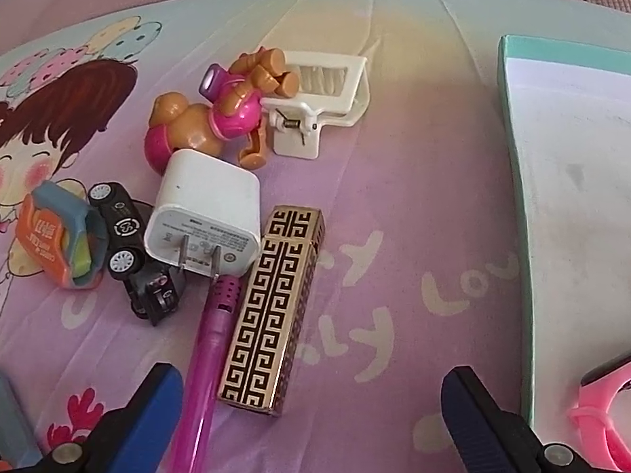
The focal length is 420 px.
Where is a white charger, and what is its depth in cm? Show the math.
Location: (203, 212)
Endpoints: (156, 198), (260, 234)
Span in the image = √((260 - 156)² + (234 - 198)²) = 110 px
Physical span ≈ 3.9 cm
Distance from the camera = focal length · physical span / span in the image = 420 · 3.9 / 110 = 14.9 cm
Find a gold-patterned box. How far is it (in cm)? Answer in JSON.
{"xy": [271, 313], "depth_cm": 14.5}
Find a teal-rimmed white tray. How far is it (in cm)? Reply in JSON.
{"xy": [525, 253], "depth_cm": 11.9}
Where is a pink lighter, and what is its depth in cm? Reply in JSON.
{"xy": [200, 389], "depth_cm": 13.4}
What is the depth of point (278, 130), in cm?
18.9
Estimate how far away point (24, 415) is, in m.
0.152
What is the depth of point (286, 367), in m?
0.142
